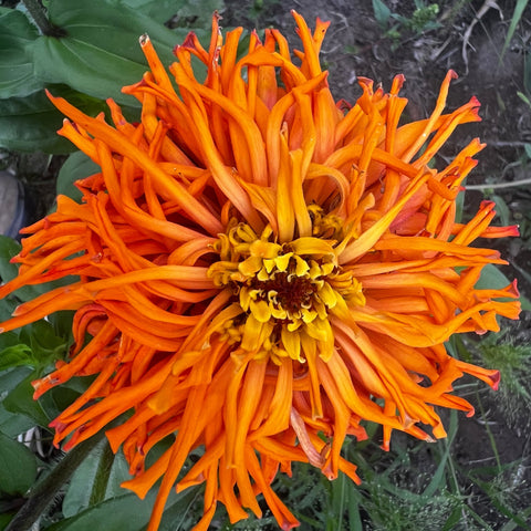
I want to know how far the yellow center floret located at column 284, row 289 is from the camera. About 16.8 centimeters from the camera.
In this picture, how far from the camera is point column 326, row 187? It's about 17.6 centimeters away.
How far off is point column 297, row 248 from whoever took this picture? 16.8 centimeters, roughly.
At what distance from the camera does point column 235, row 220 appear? Roughly 17.1 centimeters from the viewpoint.
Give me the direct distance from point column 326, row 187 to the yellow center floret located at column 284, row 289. Just about 2.3 centimeters.
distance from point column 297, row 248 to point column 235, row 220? My estimate is 1.3 centimeters.
